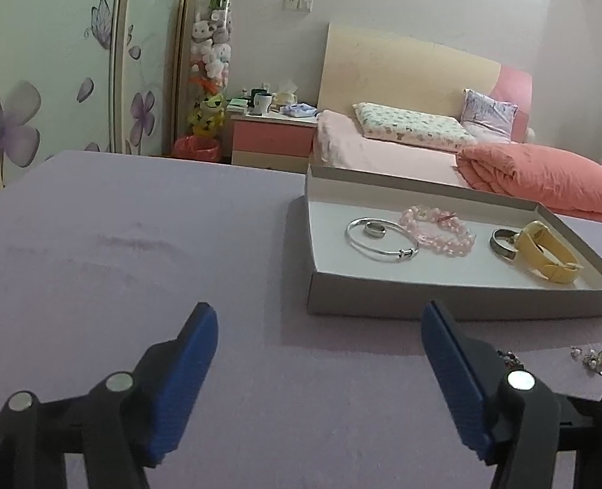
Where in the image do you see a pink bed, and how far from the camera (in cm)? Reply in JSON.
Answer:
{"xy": [501, 168], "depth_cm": 123.0}

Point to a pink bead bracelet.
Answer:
(437, 230)

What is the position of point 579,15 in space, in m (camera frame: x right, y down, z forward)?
(2.092, -1.689, 1.775)

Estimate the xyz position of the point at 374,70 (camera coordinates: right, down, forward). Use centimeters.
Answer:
(43.3, -103.4, 200.0)

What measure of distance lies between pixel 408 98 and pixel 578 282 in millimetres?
2025

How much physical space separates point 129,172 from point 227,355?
11.91 inches

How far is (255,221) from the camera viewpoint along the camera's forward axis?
35.5 cm

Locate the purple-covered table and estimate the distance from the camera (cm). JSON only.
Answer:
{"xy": [82, 246], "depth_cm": 27.7}

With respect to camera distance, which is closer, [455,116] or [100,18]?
[100,18]

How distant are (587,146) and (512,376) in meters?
3.337

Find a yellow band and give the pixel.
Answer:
(551, 260)

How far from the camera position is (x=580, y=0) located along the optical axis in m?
1.706

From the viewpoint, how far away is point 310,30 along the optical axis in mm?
1929

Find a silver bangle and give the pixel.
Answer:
(381,240)

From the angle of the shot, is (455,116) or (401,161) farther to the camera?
(455,116)

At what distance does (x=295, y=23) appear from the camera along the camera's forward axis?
75.00 inches

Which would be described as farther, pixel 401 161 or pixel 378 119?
pixel 378 119

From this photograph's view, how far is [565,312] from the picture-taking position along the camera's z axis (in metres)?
0.263

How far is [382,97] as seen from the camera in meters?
2.082

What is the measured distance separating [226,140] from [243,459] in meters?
2.057

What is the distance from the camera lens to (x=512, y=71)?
199.0cm

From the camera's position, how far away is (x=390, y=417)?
186 mm
